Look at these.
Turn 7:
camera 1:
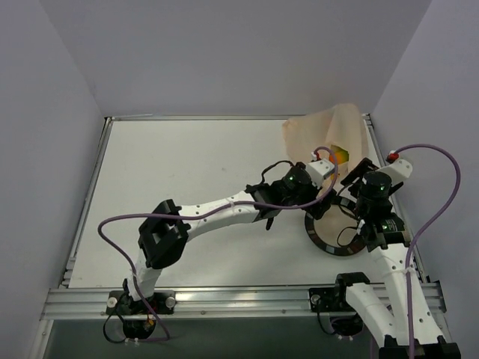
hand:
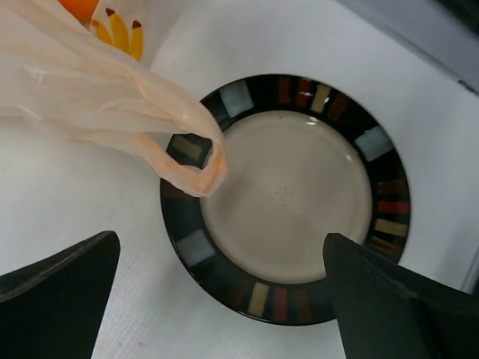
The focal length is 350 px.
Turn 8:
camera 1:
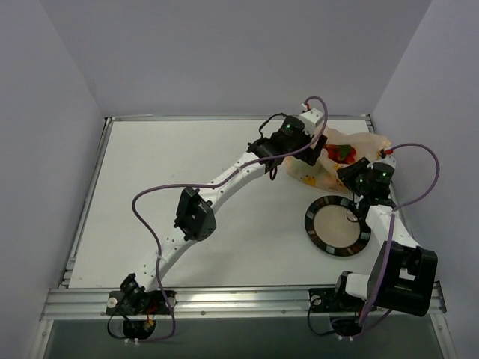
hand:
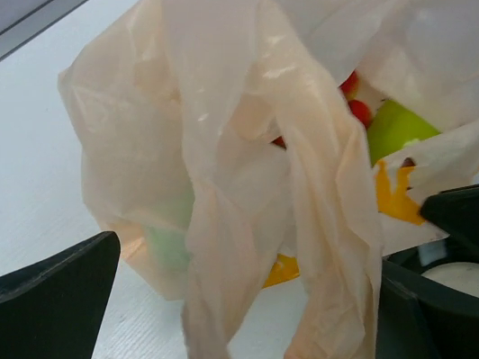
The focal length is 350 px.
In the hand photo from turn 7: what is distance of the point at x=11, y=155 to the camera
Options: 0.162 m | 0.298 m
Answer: 0.298 m
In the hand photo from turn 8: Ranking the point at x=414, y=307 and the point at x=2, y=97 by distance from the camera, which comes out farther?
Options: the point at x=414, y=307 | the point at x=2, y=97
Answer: the point at x=2, y=97
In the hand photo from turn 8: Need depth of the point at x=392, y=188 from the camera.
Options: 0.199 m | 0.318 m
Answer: 0.199 m
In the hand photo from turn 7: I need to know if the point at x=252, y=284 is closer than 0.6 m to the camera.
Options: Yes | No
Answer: Yes
